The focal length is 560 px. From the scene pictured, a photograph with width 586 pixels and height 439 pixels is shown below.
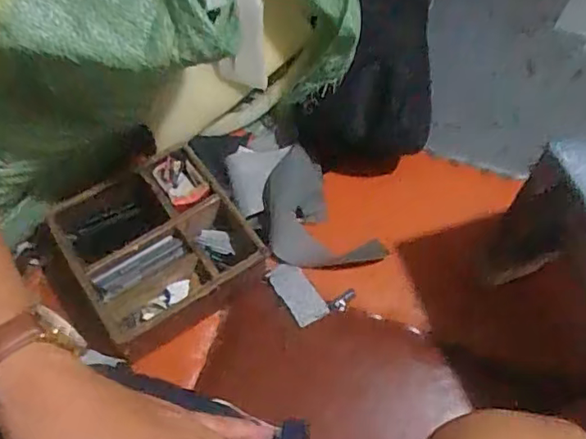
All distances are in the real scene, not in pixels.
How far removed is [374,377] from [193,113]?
0.477 metres

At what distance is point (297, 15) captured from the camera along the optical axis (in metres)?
0.799

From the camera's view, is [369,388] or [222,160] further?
[222,160]

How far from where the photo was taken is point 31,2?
1.530 feet

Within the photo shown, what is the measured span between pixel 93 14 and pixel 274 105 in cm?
41.0

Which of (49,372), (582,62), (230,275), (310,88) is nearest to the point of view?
(49,372)

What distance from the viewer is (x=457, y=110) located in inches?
42.76

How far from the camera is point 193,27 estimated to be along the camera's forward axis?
1.678 ft

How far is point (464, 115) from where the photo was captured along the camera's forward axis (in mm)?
1083

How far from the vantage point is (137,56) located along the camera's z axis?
0.513 meters

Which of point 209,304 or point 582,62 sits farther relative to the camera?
point 582,62

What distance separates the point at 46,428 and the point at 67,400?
0.64 inches

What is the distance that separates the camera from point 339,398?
755 mm

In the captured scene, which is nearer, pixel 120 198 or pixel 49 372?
pixel 49 372

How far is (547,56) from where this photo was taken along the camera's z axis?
1007mm

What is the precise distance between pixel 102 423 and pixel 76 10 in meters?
0.355

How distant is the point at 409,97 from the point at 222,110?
28.3 centimetres

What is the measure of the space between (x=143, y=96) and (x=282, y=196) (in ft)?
0.823

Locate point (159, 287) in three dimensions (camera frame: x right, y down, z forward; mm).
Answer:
(-172, 88, 721)

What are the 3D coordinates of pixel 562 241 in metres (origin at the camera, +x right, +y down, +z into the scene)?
(0.321, 0.026, 0.666)

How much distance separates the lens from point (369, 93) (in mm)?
803

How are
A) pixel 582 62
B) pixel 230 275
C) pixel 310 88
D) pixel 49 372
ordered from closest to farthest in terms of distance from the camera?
pixel 49 372 < pixel 230 275 < pixel 310 88 < pixel 582 62

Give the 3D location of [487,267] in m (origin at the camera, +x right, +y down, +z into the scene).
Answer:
(0.249, 0.061, 0.716)
